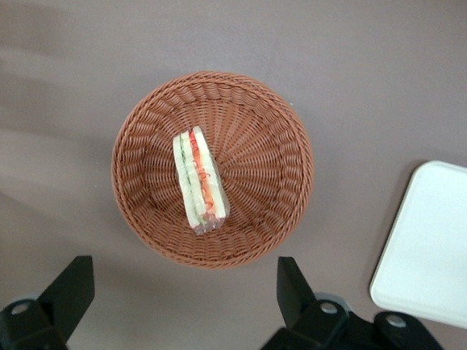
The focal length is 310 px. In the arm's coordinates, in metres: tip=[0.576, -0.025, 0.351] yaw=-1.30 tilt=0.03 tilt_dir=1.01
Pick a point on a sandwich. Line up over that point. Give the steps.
Sandwich: at (200, 178)
Going straight down, the gripper lands at: (204, 171)
Gap right in the picture ≈ -0.005 m
Gap up in the picture ≈ -0.008 m
Picture right, in the arm's axes = (cos(yaw), sin(yaw)) = (cos(-1.30), sin(-1.30)) = (0.267, -0.964)
Picture up, in the arm's axes = (-sin(yaw), cos(yaw)) = (0.964, 0.267)
Move = gap right · picture right + gap up · picture up = -0.005 · (0.267, -0.964) + (-0.008) · (0.964, 0.267) = (-0.009, 0.003) m
Target = tip + move = (0.576, -0.025) + (-0.009, 0.003) = (0.567, -0.022) m
Distance to move = √((-0.009)² + 0.003²) = 0.009 m
Lined up to begin with (within 0.02 m)? 0.009 < 0.02, so yes
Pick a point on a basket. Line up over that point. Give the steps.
Basket: at (273, 123)
Going straight down, the gripper lands at: (204, 171)
Gap right in the picture ≈ 0.103 m
Gap up in the picture ≈ 0.061 m
Picture right, in the arm's axes = (cos(yaw), sin(yaw)) = (cos(-1.30), sin(-1.30)) = (0.267, -0.964)
Picture up, in the arm's axes = (-sin(yaw), cos(yaw)) = (0.964, 0.267)
Move = gap right · picture right + gap up · picture up = 0.103 · (0.267, -0.964) + 0.061 · (0.964, 0.267) = (0.086, -0.083) m
Target = tip + move = (0.576, -0.025) + (0.086, -0.083) = (0.662, -0.108) m
Distance to move = √(0.086² + (-0.083)²) = 0.120 m
Lined up to begin with (within 0.02 m)? 0.120 ≥ 0.02, so no
